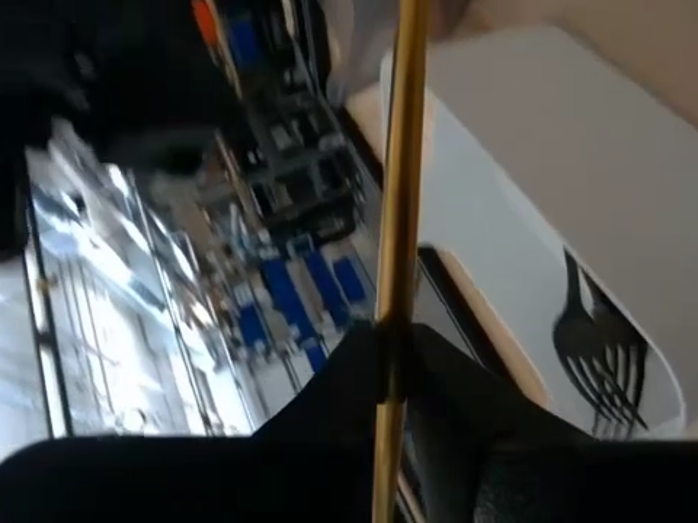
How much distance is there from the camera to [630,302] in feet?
0.43

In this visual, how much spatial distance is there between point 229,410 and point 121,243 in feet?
6.04

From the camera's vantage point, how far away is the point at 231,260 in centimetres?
454.1

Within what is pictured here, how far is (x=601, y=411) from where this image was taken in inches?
8.64

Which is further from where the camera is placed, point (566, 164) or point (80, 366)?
point (80, 366)

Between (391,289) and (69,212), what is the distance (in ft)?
15.23

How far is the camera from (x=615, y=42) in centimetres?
19.5

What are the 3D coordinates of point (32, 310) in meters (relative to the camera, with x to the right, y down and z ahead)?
(-1.990, 0.307, 2.966)

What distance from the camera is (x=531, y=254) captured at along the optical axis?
0.29 metres

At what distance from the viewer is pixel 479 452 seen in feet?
0.20

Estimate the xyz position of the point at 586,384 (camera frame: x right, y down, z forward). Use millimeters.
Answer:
(114, 59, 222)

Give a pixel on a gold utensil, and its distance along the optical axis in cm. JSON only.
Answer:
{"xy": [396, 173], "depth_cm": 9.0}

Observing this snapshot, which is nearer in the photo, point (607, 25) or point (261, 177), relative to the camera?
point (607, 25)

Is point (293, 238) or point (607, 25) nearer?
point (607, 25)

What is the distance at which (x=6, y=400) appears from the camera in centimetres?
265.3

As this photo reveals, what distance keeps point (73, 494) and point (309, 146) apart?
3.81m

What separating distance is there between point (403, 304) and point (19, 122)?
0.542ft

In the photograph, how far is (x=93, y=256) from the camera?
410.9cm
